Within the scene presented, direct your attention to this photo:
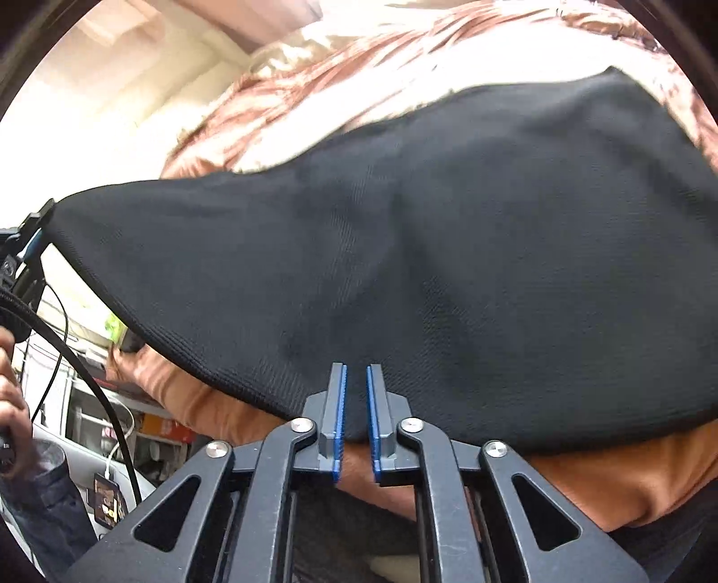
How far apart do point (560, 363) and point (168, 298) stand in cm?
24.3

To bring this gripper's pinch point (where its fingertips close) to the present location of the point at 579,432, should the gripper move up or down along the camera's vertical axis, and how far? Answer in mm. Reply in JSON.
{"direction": "down", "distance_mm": 29}

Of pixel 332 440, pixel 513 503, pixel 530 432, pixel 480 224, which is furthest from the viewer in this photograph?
pixel 480 224

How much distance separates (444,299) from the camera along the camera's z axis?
6.05 inches

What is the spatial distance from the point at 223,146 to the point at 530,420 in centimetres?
77.0

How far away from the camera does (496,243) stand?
154 mm

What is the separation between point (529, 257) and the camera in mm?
142

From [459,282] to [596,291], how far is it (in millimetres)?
84

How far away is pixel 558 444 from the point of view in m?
0.103

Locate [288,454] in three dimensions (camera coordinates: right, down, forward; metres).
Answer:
(-0.018, 0.043, 0.069)

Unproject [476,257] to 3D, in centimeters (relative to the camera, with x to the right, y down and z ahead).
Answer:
(7.2, -2.5, 15.6)

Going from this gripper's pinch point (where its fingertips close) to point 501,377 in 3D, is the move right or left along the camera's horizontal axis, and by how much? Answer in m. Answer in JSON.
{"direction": "right", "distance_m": 0.073}

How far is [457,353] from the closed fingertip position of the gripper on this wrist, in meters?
0.055

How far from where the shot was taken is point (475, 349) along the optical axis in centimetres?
13.8

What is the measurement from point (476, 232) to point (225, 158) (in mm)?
618

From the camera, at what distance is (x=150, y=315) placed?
0.516ft

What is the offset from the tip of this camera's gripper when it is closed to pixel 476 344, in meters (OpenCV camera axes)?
(0.063, -0.013, 0.009)

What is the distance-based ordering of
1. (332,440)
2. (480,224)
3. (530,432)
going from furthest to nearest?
(480,224), (530,432), (332,440)

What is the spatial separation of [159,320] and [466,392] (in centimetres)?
19.0

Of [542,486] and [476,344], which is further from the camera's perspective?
[476,344]

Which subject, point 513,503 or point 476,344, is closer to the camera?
point 513,503

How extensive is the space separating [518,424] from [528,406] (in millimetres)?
10

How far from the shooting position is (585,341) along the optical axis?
0.111 metres

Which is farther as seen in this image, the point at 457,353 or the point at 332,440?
the point at 457,353

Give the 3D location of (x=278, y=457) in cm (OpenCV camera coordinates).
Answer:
(-2.1, 4.3, 6.6)

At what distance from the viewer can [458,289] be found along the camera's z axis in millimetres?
152

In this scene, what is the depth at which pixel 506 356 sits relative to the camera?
0.129 metres
